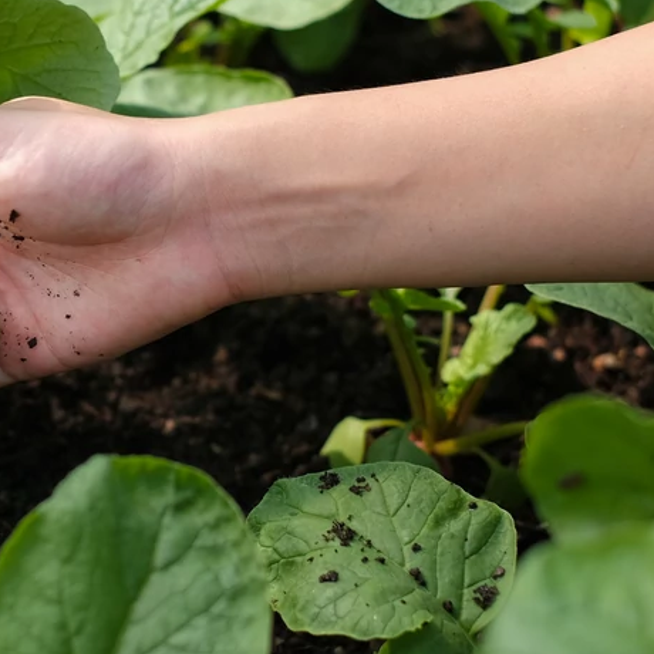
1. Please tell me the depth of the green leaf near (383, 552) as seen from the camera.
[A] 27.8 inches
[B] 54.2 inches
A
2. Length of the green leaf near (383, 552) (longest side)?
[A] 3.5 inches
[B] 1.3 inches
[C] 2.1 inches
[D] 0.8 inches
A
